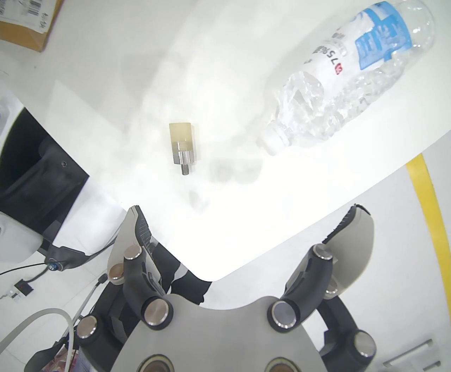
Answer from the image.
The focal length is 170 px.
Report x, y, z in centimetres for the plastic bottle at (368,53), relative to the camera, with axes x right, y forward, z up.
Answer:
(12.5, 13.0, 11.6)
